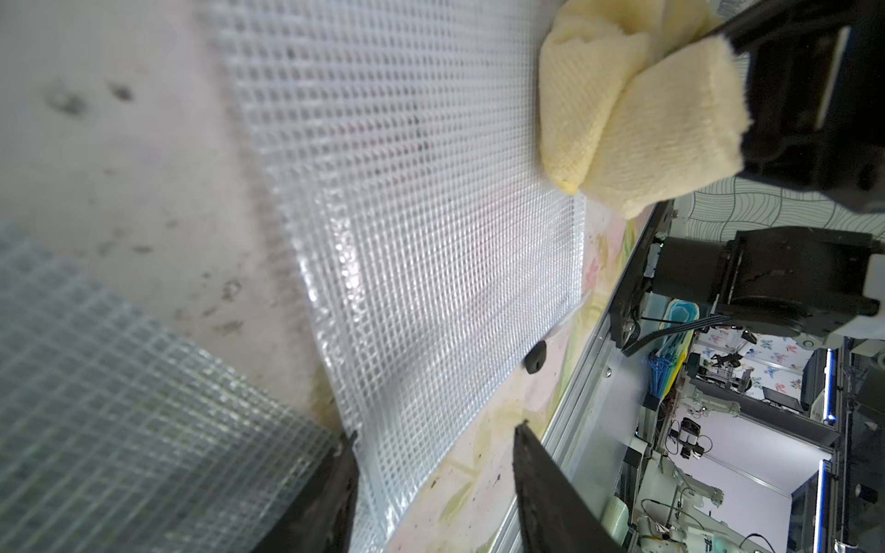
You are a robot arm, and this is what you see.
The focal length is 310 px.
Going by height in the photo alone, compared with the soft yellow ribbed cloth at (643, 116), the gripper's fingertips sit lower.
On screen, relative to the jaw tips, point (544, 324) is higher.
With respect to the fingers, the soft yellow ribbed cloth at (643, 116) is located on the right.
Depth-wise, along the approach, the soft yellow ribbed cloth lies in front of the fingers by 5.4cm.
